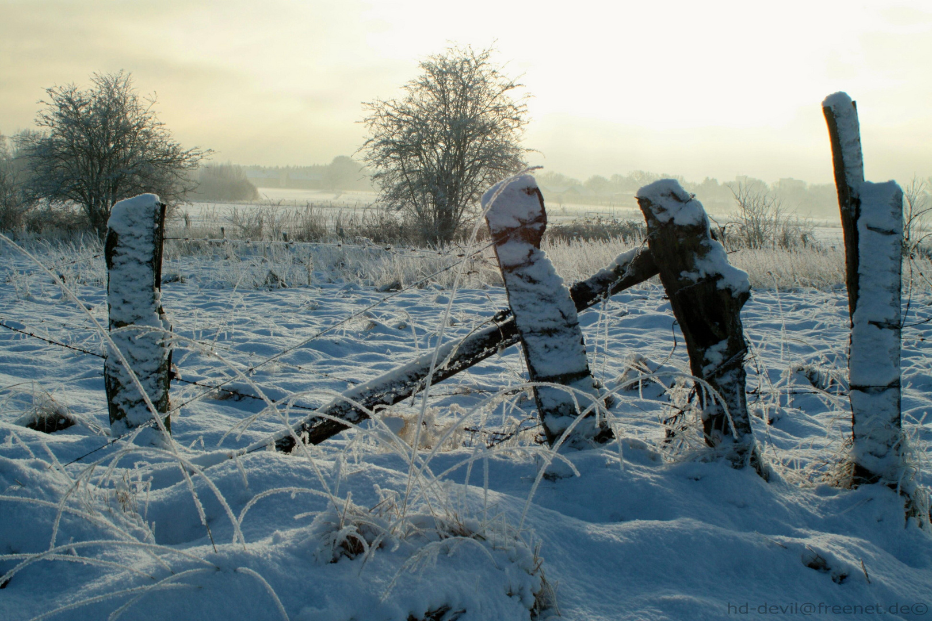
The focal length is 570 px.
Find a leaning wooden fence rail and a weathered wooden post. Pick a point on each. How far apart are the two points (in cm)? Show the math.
Leaning wooden fence rail: at (451, 357), depth ~ 221.1 cm
Weathered wooden post: at (870, 299), depth ~ 231.8 cm
Gap across the image ~ 170.1 cm
Depth gap = 231.8 - 221.1 = 10.7 cm
Straight-line distance = sqrt(gap across the image**2 + depth gap**2) = sqrt(170.1**2 + 10.7**2) = 170.4 cm
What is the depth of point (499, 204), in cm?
227.2
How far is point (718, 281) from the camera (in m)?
2.21
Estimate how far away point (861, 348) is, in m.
2.34
